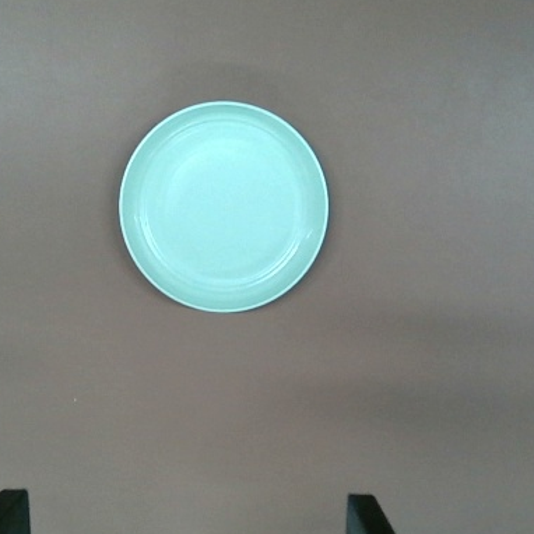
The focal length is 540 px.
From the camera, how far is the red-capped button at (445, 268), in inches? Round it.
I can't find the red-capped button in this picture.
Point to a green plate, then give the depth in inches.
(225, 207), 21 inches
